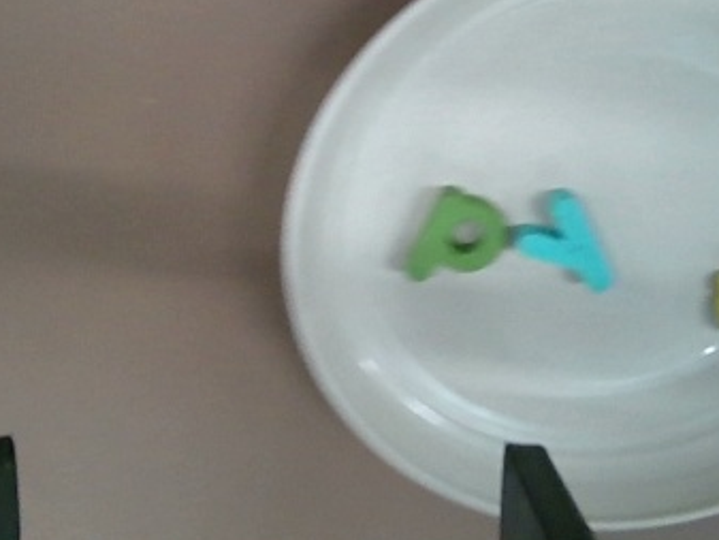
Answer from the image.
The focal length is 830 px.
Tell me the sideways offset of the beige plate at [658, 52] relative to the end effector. I'd say 10.9 cm right.
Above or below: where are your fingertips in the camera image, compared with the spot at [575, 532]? The fingertips appear above the spot at [575, 532] in the camera image.
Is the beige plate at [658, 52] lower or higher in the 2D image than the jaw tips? In the 2D image, the beige plate at [658, 52] appears higher than the jaw tips.
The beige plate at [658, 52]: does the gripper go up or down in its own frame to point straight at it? The gripper should go up.
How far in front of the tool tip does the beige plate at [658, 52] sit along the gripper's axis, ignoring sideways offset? About 8.3 cm.
